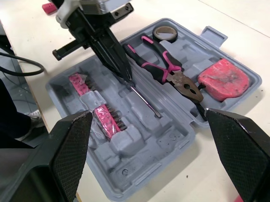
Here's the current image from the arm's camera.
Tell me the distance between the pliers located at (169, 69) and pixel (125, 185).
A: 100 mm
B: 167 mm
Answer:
B
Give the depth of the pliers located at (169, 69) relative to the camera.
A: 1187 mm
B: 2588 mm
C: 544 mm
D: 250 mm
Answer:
D
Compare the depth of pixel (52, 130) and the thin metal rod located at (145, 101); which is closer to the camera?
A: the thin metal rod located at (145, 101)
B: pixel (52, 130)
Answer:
B
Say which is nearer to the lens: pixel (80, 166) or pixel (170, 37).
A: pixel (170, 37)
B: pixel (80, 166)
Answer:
B
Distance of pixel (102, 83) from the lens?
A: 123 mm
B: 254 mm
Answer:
B
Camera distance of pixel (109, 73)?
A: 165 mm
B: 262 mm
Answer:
B
